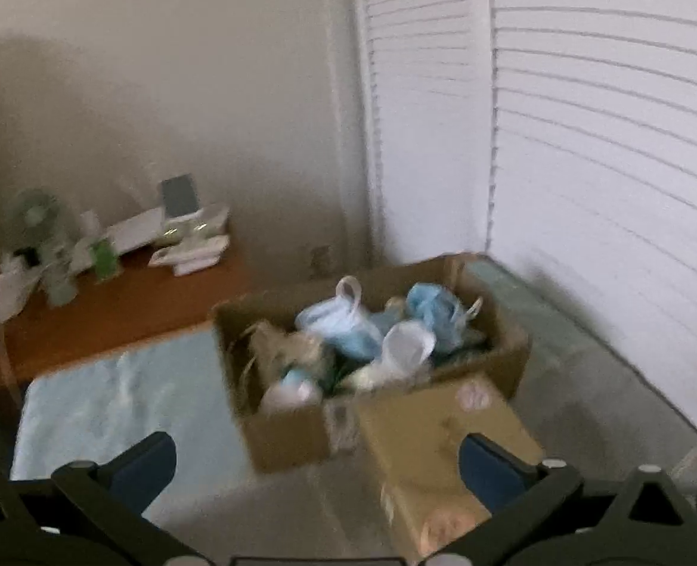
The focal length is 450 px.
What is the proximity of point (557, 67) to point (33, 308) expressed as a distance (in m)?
0.852

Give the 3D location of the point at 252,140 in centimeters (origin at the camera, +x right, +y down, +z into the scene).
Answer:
(-19.8, -30.5, 90.0)

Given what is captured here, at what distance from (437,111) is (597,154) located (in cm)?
35.1

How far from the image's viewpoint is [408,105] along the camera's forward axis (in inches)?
29.68

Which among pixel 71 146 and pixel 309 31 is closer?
pixel 71 146

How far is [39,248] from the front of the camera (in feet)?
2.031

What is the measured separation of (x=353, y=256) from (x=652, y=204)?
0.826m

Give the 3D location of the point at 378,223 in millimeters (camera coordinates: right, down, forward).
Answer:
(70, -140, 1031)

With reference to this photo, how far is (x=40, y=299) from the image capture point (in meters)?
0.669

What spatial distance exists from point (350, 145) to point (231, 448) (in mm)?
787

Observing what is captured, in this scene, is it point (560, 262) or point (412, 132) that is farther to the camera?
point (412, 132)

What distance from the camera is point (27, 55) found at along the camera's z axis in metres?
0.626

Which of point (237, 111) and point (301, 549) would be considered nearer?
point (301, 549)

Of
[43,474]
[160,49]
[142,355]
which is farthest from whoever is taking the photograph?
[160,49]

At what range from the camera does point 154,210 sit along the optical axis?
830 mm

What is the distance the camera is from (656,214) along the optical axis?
1.041 feet

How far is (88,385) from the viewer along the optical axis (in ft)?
1.266

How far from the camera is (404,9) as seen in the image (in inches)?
26.00

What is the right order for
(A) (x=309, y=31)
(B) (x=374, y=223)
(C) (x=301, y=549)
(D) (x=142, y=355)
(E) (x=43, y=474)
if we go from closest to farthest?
(C) (x=301, y=549)
(E) (x=43, y=474)
(D) (x=142, y=355)
(A) (x=309, y=31)
(B) (x=374, y=223)

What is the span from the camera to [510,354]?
1.009ft

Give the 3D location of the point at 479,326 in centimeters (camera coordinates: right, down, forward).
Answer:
(11.7, 3.7, 38.3)

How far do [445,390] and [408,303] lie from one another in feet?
0.359

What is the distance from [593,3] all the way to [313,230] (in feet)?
2.687
